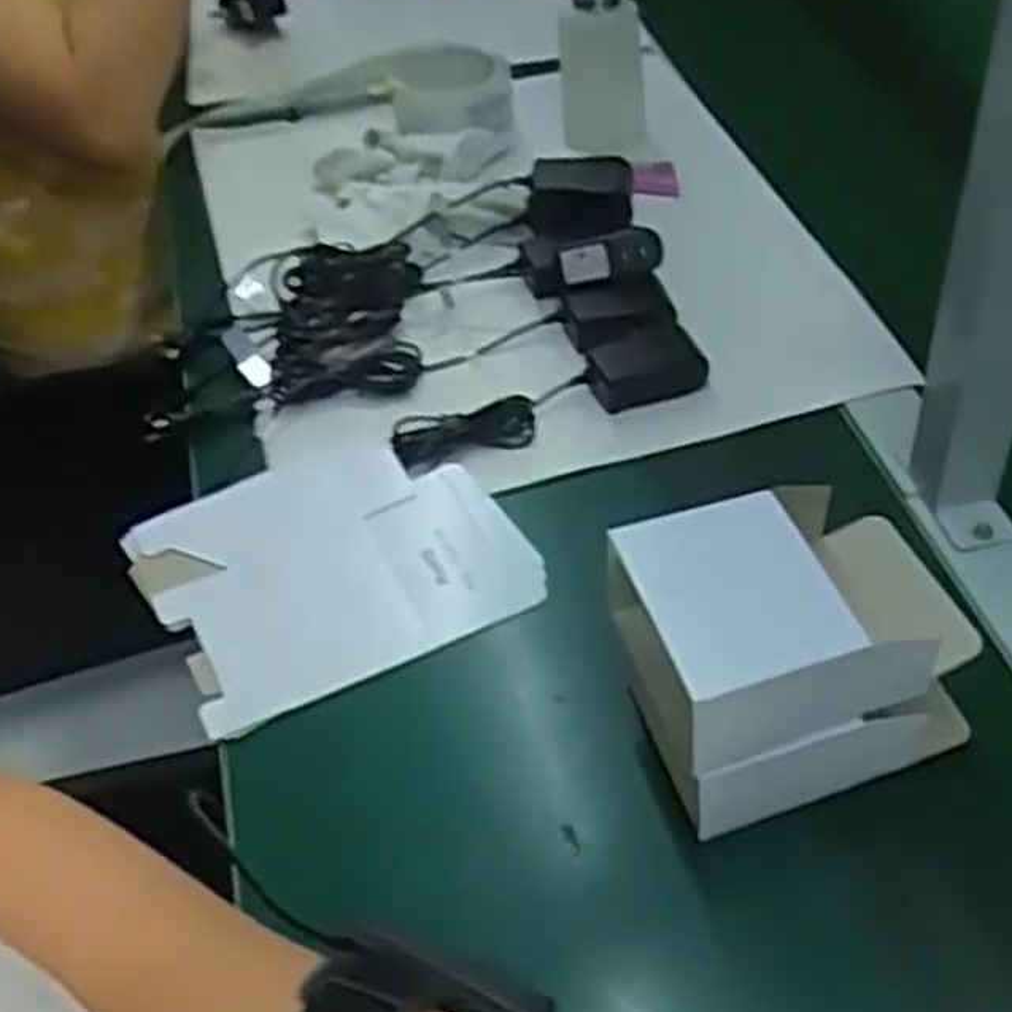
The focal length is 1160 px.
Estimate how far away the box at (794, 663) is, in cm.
54.8
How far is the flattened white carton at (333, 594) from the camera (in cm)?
65.7
